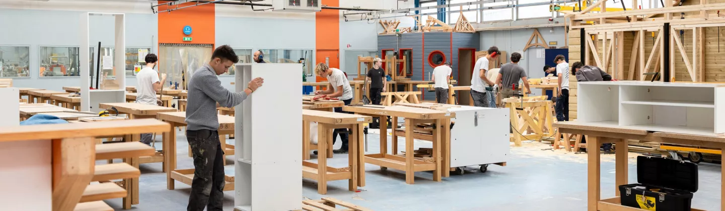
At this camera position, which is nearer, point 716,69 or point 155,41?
point 716,69

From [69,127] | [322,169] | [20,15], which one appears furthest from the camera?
[20,15]

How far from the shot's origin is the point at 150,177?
840 centimetres

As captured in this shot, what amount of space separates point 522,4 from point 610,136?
14993mm

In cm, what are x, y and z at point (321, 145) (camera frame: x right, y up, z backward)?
(-42, -41, -738)

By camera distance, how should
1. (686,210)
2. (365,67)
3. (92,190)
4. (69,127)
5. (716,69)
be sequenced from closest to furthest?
(69,127), (92,190), (686,210), (716,69), (365,67)

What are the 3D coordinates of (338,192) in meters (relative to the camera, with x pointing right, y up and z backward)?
(-0.25, -0.92, -7.47)

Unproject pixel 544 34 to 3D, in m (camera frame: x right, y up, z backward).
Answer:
(5.10, 2.00, -19.97)

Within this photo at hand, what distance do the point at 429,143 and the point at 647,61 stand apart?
3.60m

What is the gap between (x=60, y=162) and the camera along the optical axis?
8.41 ft

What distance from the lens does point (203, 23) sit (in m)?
20.3

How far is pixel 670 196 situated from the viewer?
5379mm

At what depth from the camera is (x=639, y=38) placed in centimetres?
1074

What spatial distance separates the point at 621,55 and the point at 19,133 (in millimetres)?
9702

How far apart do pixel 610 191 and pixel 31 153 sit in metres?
6.30

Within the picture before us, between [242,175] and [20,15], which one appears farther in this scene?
[20,15]

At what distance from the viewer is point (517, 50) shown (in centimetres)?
2091

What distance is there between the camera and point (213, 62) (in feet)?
18.1

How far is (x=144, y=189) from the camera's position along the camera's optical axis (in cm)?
759

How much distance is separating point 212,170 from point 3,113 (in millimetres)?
1640

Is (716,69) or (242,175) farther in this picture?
(716,69)

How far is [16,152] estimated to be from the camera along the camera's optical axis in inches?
101

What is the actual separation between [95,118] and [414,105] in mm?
3911
